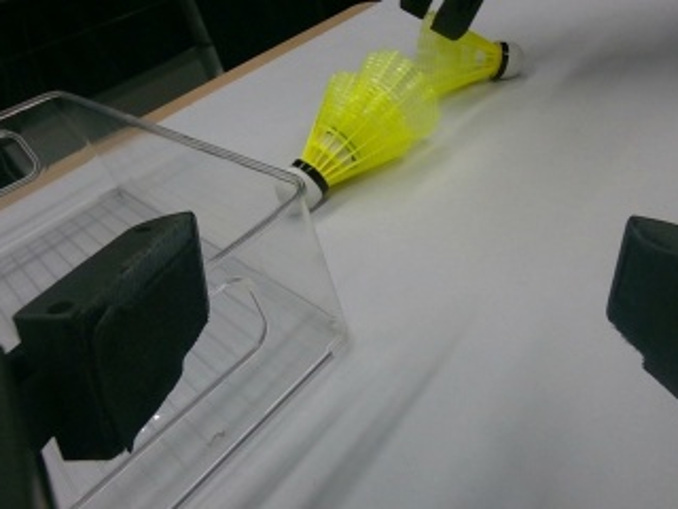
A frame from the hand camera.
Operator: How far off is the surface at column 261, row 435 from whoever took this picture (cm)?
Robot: I'd say 17.5 centimetres.
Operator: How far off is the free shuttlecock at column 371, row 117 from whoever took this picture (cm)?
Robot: I'd say 27.2 centimetres.
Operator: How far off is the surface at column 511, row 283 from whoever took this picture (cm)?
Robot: I'd say 20.1 centimetres.
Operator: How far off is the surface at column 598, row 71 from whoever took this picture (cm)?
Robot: I'd say 34.3 centimetres.
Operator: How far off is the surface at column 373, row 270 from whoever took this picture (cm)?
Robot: I'd say 22.9 centimetres.
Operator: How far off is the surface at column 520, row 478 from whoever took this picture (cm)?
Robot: I'd say 14.0 centimetres.
